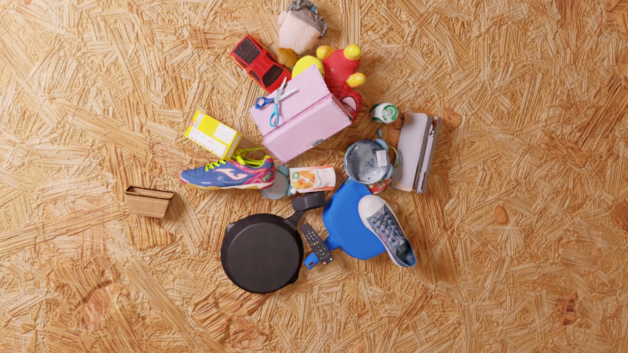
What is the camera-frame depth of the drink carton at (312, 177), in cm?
120.0
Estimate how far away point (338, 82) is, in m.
1.10
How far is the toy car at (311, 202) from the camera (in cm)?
119.3
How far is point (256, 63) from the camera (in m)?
1.12
